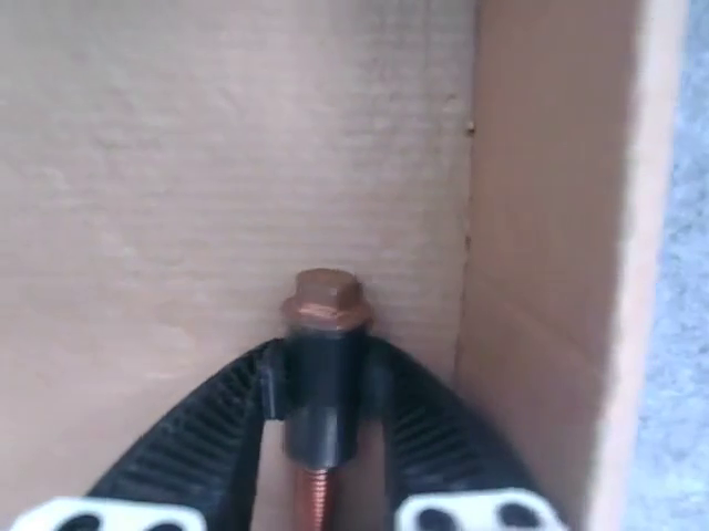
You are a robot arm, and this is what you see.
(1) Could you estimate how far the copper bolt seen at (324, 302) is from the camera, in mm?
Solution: 113mm
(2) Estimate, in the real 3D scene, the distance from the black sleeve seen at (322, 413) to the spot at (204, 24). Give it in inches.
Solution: 3.8in
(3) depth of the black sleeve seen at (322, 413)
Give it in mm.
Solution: 116mm
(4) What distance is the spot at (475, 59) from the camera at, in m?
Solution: 0.121m
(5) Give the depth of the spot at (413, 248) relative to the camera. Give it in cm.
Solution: 12.9cm
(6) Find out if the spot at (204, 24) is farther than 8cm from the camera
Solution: yes
